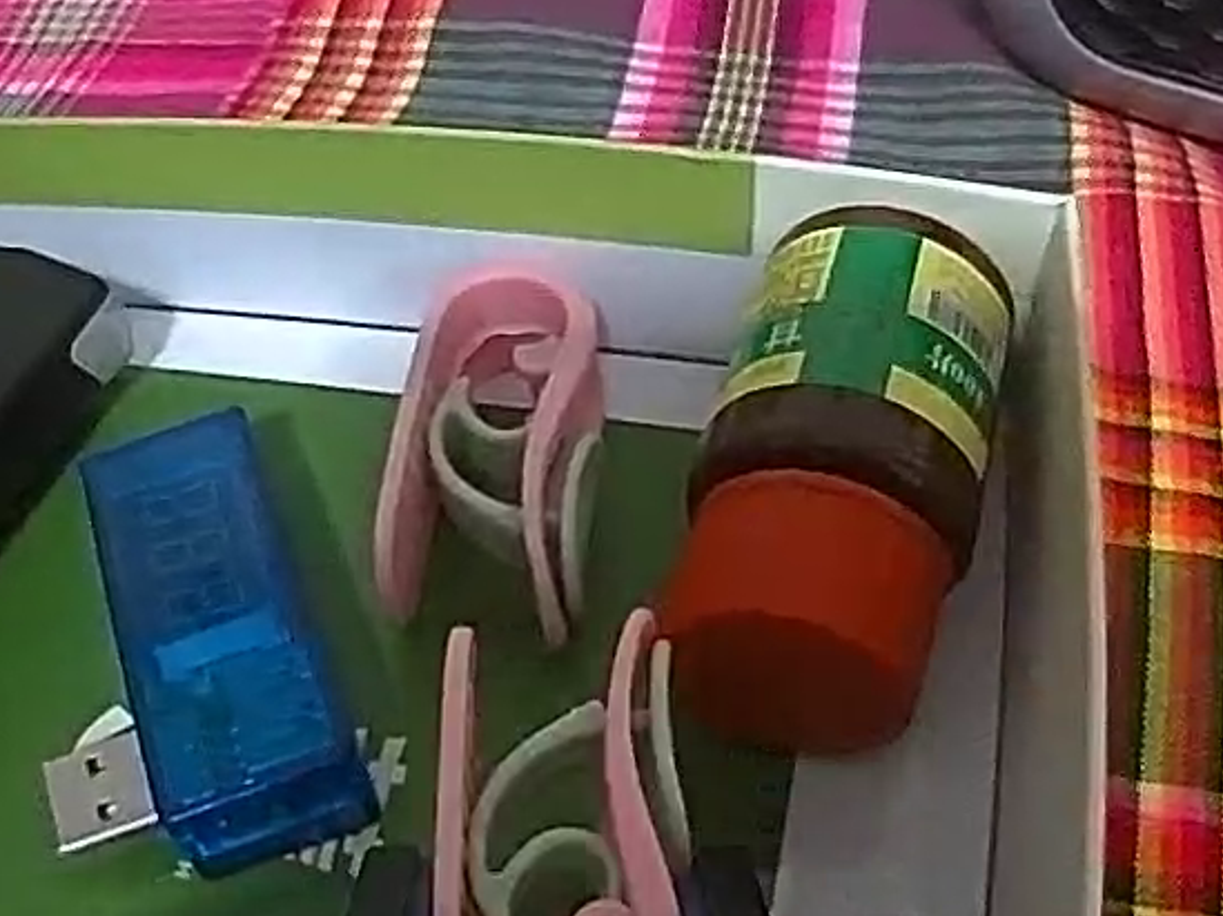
viewer distance to the red lid: 12.6 cm
the red lid est. width: 2.6 cm
shallower of the pink clip at (x=506, y=344) and the blue USB stick: the blue USB stick
